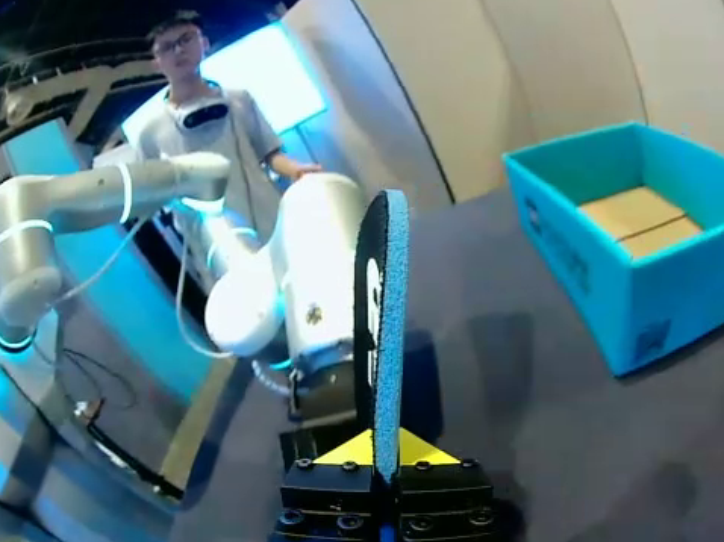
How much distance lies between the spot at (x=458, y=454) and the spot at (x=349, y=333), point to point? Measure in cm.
17.1 cm
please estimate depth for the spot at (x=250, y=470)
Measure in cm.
36.9 cm
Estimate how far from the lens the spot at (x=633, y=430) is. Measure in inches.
7.1 in
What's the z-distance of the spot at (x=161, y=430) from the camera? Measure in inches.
71.4 in
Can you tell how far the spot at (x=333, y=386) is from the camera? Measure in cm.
22.4 cm
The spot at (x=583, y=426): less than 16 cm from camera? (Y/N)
N
